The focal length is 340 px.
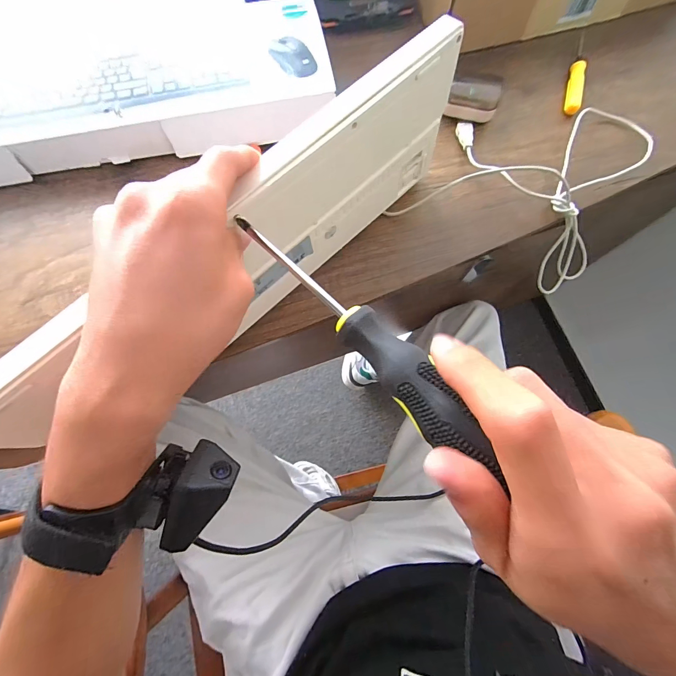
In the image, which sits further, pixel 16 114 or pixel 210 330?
pixel 16 114

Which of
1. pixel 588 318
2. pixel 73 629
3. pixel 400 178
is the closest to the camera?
pixel 73 629

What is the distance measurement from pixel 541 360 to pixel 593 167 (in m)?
0.985

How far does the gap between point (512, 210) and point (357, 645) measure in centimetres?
47.0

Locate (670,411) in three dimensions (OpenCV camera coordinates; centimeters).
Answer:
(89.2, 19.7, 90.3)

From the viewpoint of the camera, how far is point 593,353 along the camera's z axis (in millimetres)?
1053

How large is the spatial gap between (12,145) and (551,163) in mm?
575

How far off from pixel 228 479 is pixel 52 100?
44.9cm

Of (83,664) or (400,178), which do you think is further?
(400,178)

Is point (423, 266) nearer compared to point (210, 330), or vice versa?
point (210, 330)

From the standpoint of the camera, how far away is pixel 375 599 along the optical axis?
1.135ft

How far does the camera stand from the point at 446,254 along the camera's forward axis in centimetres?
34.7

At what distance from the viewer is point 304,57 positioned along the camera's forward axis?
0.366m

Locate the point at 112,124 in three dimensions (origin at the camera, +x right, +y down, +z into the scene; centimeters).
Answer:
(-23.4, -22.2, 35.0)

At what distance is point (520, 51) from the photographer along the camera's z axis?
0.441m

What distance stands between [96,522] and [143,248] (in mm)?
129

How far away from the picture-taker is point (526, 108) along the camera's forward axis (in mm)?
402

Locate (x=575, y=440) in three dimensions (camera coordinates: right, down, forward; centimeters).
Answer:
(8.2, 3.6, 11.7)

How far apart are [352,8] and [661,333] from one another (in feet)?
3.341

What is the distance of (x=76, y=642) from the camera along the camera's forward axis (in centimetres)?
18.5

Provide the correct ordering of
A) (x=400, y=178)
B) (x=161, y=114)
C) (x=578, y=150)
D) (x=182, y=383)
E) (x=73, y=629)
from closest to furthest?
(x=182, y=383), (x=73, y=629), (x=400, y=178), (x=161, y=114), (x=578, y=150)

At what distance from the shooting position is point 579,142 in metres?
0.398

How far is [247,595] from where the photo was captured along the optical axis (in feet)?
1.256
